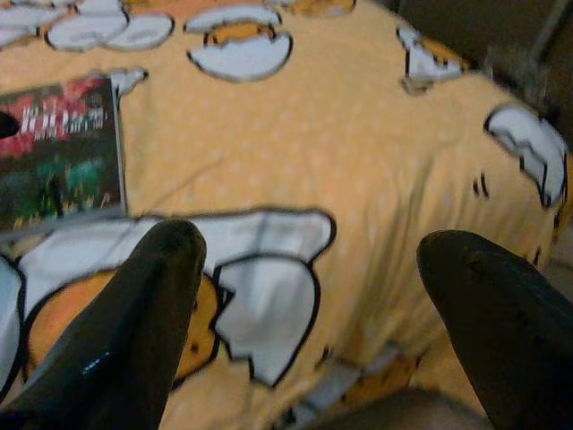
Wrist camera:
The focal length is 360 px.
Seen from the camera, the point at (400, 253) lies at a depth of 32.7 centimeters.
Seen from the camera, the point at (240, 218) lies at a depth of 29.5 centimeters.
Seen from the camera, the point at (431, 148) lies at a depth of 35.0 centimeters.
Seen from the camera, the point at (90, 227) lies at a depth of 28.2 centimeters.
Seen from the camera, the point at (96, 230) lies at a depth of 28.1 centimeters.
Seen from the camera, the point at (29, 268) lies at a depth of 26.4 centimeters.
